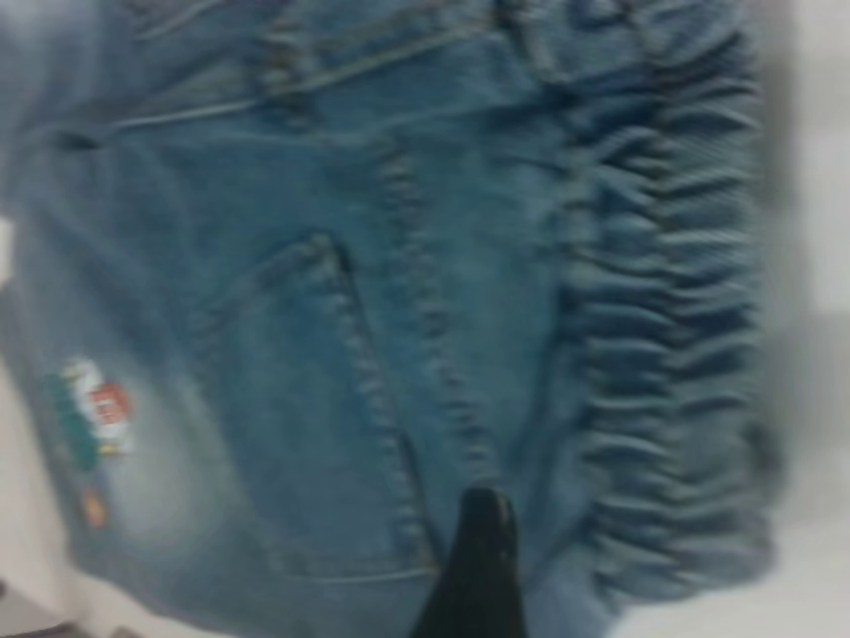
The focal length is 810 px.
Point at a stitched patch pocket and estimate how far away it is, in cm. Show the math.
Pixel: (290, 371)
Edge pixels: (256, 270), (358, 576)
Size in pixels = √((358 - 256)² + (576 - 270)²) = 323 px
Actual size ≈ 11.8 cm
Depth = focal length · actual size / size in pixels = 810 · 11.8 / 323 = 29.6 cm
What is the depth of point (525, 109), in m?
0.19
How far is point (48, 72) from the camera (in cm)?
36.9
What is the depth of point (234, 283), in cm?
30.1
